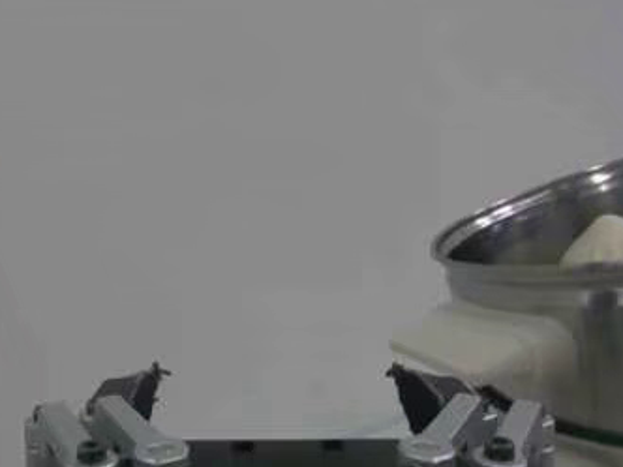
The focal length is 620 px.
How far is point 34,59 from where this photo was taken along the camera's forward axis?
569 millimetres

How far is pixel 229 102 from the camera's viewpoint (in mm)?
610

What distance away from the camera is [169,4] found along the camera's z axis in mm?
588

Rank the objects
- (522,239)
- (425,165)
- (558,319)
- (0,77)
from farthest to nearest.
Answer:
(425,165) → (0,77) → (522,239) → (558,319)

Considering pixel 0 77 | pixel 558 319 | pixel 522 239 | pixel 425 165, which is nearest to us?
pixel 558 319

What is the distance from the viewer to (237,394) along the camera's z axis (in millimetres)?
643

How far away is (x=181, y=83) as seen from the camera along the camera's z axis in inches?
23.57

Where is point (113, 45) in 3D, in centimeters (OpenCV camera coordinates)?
(-19.3, -18.2, 58.2)

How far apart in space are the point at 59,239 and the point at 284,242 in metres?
0.227

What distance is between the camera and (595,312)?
0.240 m

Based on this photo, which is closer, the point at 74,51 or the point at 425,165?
the point at 74,51

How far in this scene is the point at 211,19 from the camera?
0.597 m

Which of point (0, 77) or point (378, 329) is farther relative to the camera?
point (378, 329)

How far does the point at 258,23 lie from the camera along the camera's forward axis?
0.606 meters

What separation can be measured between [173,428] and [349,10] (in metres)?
0.463

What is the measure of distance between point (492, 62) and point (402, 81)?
0.096m

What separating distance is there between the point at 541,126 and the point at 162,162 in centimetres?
39.5

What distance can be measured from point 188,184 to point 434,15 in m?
0.300

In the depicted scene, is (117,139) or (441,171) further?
(441,171)

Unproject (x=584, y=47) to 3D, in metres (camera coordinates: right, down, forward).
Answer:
(0.280, -0.192, 0.670)

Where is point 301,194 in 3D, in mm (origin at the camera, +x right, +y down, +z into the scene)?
(-12, -40, 634)

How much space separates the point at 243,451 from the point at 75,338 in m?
0.491

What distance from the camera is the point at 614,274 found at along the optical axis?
0.231 metres
